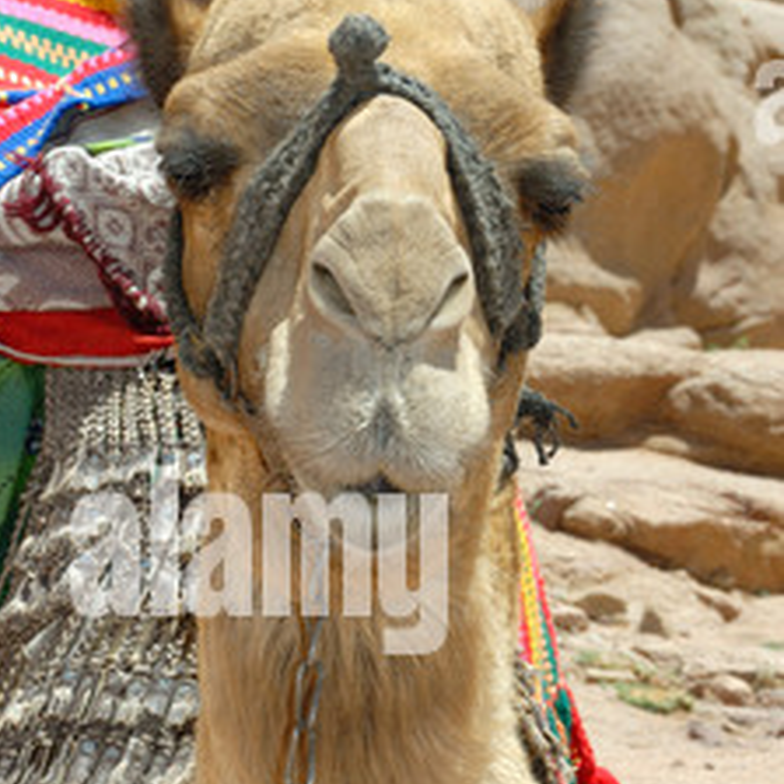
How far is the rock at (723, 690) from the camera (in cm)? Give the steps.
Opposite edges: (701, 682), (755, 700)
Real size ≈ 19.8 cm
Size in pixels = √((755 - 701)² + (700 - 682)²) = 57 px
Focal length ≈ 2220 px
Distance = focal length × real size / size in pixels = 2220 × 19.8 / 57 = 771.2 cm
